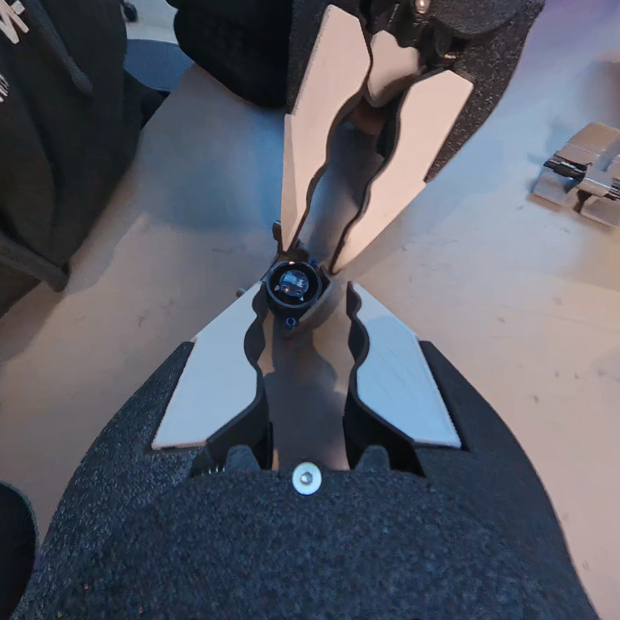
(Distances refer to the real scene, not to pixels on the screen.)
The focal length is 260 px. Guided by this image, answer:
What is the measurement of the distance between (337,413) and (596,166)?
249 millimetres

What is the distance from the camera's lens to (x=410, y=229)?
18.6 centimetres

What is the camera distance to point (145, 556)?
0.137ft

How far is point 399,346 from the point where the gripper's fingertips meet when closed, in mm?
74

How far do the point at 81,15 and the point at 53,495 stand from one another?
0.286m

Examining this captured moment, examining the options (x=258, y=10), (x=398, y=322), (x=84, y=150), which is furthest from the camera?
(x=258, y=10)

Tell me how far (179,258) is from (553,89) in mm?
330

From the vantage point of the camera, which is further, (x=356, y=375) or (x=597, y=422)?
(x=597, y=422)

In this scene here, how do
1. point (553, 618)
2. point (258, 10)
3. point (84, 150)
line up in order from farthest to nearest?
point (258, 10) → point (84, 150) → point (553, 618)

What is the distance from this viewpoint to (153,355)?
0.171 meters

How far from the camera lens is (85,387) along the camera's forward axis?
16.8cm

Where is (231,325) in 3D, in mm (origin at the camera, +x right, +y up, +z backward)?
(-30, -6, -100)

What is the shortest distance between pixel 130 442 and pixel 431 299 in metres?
0.167

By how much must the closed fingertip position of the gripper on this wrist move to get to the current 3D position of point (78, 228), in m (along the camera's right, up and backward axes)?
(-0.158, 0.041, -0.025)

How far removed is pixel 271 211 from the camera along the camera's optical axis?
0.199 metres

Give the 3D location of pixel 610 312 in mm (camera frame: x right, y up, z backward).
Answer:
(183, -2, -158)

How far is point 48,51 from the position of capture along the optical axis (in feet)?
0.480

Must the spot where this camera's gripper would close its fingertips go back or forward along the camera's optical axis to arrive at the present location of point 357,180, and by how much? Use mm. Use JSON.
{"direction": "forward", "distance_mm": 49}

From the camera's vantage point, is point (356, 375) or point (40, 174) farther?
point (40, 174)

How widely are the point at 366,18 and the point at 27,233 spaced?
0.213m

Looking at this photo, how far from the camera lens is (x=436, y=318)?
0.165m

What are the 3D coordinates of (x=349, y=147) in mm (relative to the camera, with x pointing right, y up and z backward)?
(32, 132, -212)

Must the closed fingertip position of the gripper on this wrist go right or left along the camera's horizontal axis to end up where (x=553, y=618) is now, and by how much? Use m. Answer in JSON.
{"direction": "right", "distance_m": 0.034}

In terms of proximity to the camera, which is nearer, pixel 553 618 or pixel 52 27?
pixel 553 618

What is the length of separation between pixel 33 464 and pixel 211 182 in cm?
22.1

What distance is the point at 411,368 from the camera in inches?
3.22

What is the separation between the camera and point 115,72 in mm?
183
